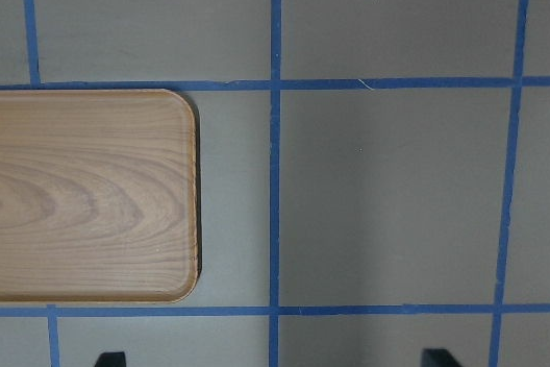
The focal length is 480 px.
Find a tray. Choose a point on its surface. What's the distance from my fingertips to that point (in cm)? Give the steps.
Where the fingertips would meet: at (270, 362), depth ≈ 16.0 cm
Tray: at (49, 193), depth ≈ 50.6 cm
Ahead = object depth − fingertip depth = 50.6 − 16.0 = 34.6 cm
Right of the fingertips ≈ -20.5 cm
Down from the fingertips ≈ -5.3 cm
Distance = √(ahead² + right² + down²) = √(34.6² + (-20.5)² + (-5.3)²) = 40.6 cm
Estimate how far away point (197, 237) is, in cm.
51.2
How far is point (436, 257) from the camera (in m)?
0.515
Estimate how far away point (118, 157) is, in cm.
50.0
